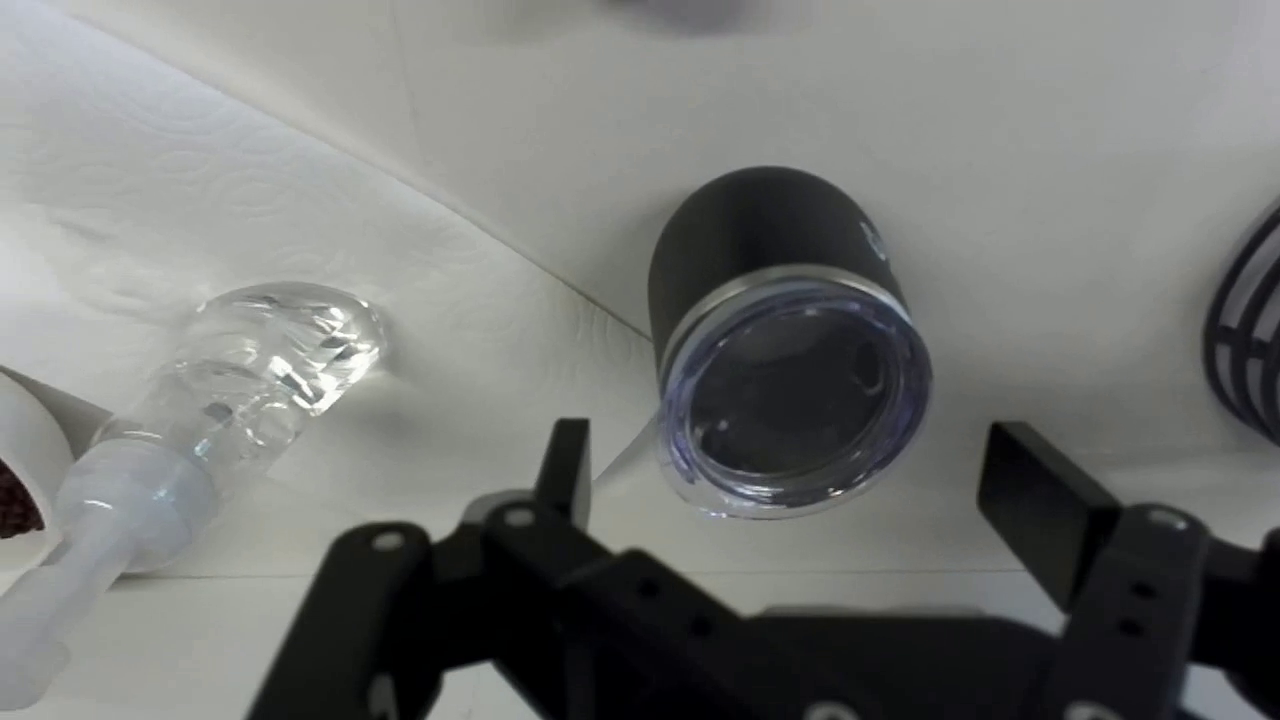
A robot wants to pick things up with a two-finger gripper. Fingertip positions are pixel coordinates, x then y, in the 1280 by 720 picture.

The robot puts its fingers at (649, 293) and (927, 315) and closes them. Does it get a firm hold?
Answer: Yes

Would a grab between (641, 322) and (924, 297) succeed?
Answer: Yes

